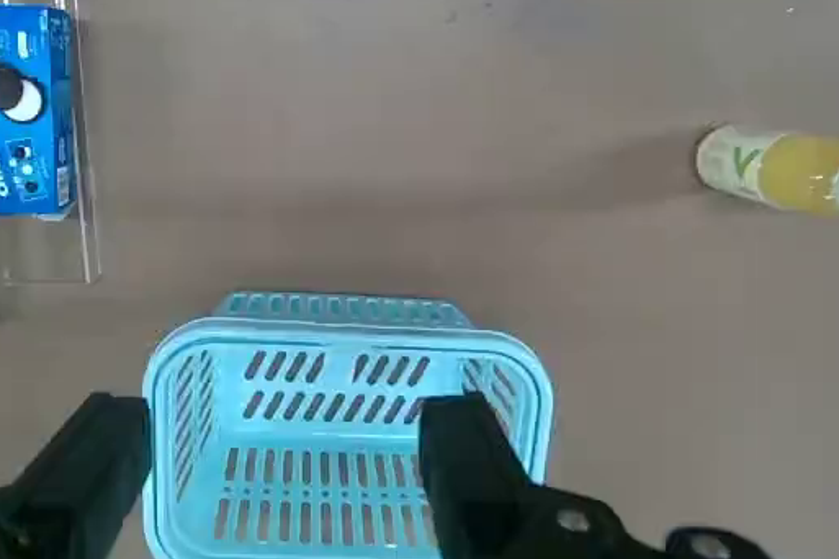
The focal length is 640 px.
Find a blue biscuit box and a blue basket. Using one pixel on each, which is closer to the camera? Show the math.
Blue biscuit box: at (22, 40), depth ≈ 51.7 cm
Blue basket: at (283, 396), depth ≈ 67.9 cm
Comparison: 51.7 < 67.9
Closer to the camera: blue biscuit box
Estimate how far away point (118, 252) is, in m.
0.643
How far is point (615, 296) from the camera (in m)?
0.666
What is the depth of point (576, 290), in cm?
66.4
